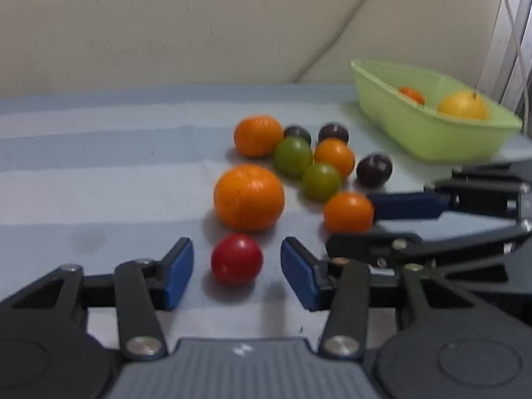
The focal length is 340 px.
[request] To bring the red tomato at 237,259 to the striped blue cloth at 32,191, should the robot move it toward the left or the right side of the image?
[A] right [B] left
[reply] B
[request] Tell me whether the striped blue cloth at 32,191 needs to go down or up in the image to reach the red tomato at 237,259.
[A] down [B] up
[reply] A
[request] In the photo, is the red tomato at 237,259 further right or further left than the orange tomato at 334,156?
[A] right [B] left
[reply] B
[request] Is the width of the red tomato at 237,259 under 2.1 inches?
[A] No [B] Yes
[reply] B
[request] The orange tomato at 334,156 is fixed in place. Closer to the camera or farther from it: which way does the red tomato at 237,259 have to go to reach it?
[A] closer [B] farther
[reply] B
[request] To be placed on the red tomato at 237,259, does the orange tomato at 334,156 have to go down or up in the frame?
[A] down [B] up
[reply] A
